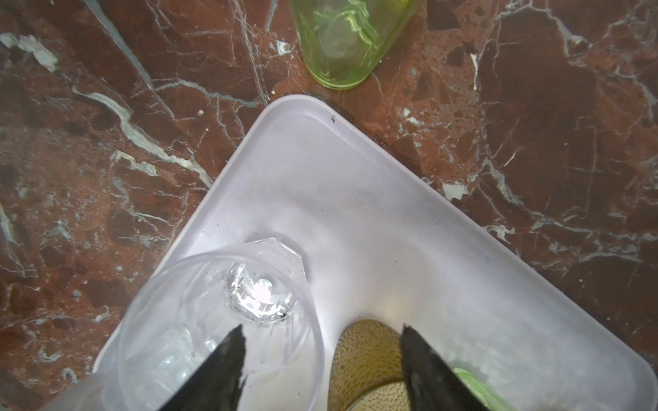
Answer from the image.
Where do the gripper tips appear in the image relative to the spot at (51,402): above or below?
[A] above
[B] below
A
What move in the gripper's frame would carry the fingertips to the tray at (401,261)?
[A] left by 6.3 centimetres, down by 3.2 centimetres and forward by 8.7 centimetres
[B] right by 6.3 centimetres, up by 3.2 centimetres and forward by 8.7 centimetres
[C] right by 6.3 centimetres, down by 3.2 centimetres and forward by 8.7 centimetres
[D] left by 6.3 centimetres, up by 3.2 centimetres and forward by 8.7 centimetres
C
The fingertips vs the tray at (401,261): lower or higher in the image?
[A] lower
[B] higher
A
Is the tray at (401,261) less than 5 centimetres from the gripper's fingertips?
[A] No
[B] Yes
A
